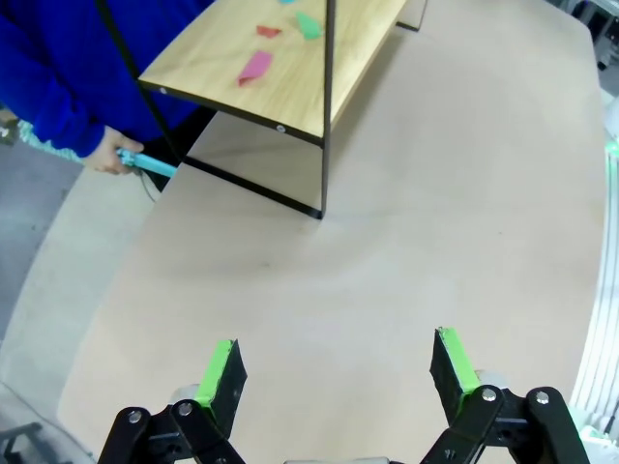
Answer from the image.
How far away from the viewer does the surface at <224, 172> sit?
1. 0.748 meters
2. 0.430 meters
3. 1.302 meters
2
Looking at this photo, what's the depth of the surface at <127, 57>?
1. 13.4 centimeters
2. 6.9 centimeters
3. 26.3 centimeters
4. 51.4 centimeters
3
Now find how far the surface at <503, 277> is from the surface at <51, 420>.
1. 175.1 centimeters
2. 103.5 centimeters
1
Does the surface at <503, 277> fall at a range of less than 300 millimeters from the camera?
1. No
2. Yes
1
